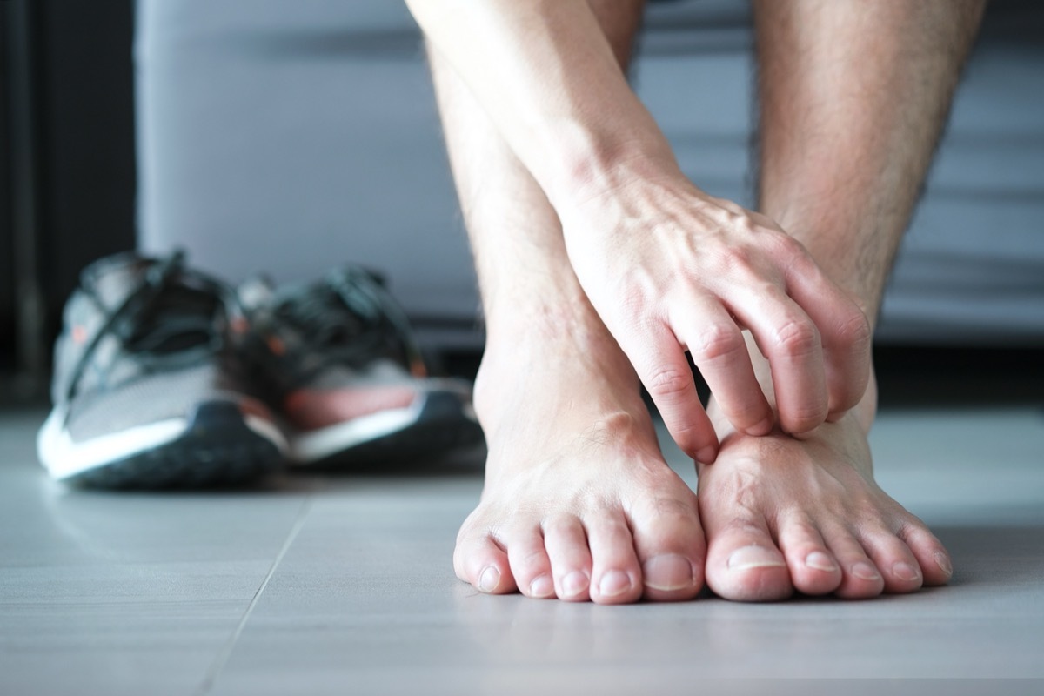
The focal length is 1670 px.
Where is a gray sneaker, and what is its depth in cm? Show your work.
Pixel: (151, 383)
Edge pixels: (101, 260), (193, 485)
Span in pixels = sqrt((193 - 101)^2 + (485 - 260)^2) = 243 px
True span ≈ 12.8 cm
Depth = focal length * true span / span in pixels = 1670 * 12.8 / 243 = 88.0 cm
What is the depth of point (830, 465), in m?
0.66
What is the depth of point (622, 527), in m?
0.64
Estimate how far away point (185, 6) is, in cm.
116.0
